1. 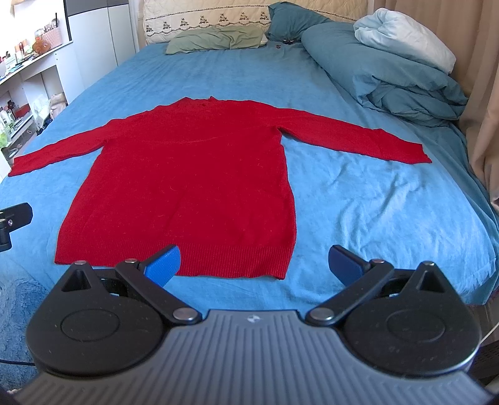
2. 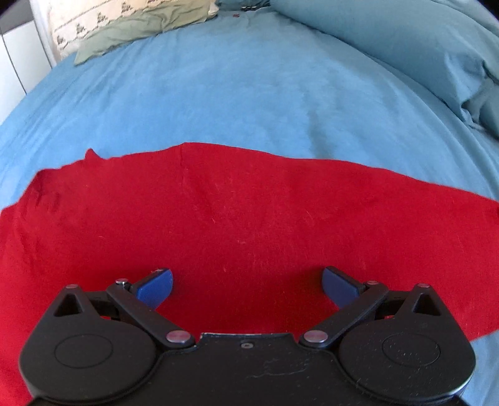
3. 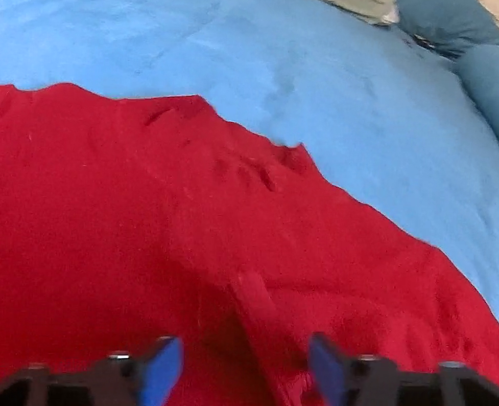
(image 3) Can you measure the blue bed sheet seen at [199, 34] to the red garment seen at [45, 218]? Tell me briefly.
About 302 mm apart.
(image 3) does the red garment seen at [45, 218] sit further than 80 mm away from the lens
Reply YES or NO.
YES.
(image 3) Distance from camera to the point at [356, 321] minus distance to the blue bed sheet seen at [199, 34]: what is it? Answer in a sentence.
Depth difference is -197 mm.
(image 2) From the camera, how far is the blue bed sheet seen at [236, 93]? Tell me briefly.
Depth: 254 mm.
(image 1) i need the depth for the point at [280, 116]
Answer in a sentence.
That's 607 mm.
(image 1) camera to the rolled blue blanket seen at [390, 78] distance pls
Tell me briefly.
Roughly 616 mm.
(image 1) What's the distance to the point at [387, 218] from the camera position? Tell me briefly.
Somewhere near 386 mm.
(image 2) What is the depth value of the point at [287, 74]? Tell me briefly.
About 276 mm from the camera.
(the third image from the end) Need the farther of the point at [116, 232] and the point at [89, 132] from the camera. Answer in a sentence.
That would be the point at [89, 132].
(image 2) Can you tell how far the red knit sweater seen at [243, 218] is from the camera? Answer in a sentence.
The depth is 150 mm.
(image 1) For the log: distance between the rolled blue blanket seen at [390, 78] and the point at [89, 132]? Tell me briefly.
Looks like 999 mm.
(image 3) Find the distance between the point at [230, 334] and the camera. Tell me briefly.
Around 159 mm.
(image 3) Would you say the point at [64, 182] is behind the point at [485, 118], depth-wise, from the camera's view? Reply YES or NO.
NO.
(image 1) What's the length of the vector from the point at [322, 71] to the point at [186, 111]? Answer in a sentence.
They're about 668 mm apart.
